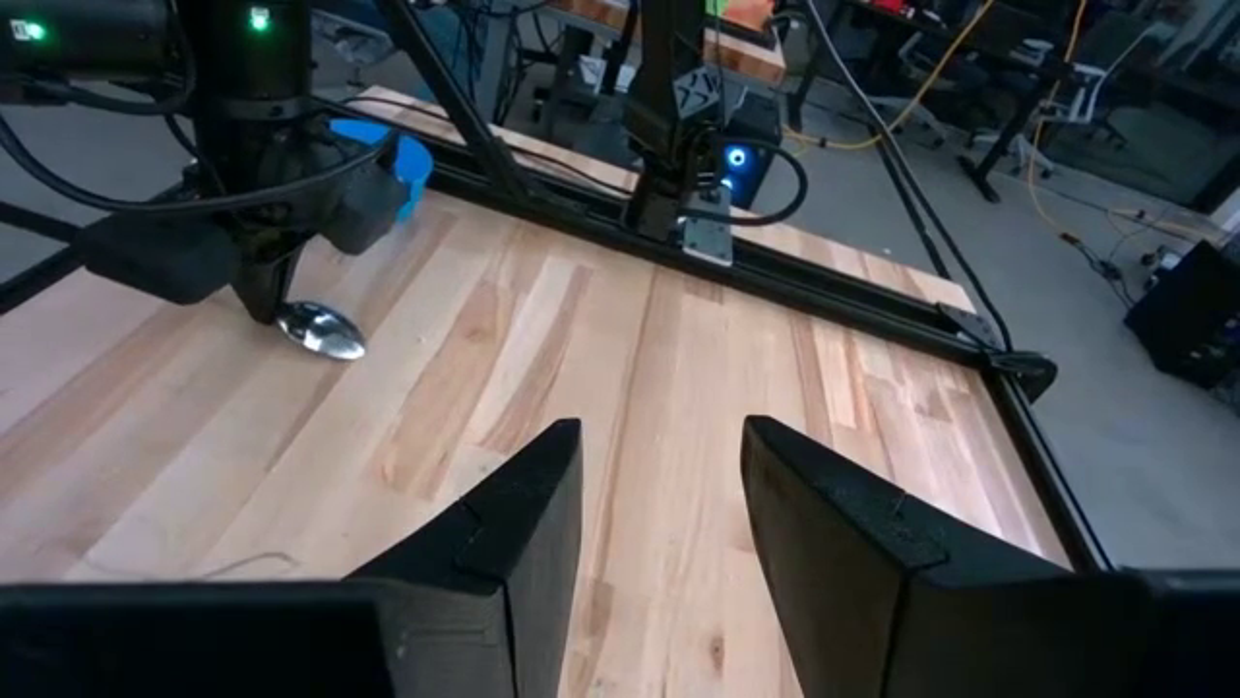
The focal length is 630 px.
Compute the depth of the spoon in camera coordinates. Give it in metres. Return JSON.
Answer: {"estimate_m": 0.416}
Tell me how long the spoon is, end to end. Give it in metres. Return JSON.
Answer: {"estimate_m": 0.060}
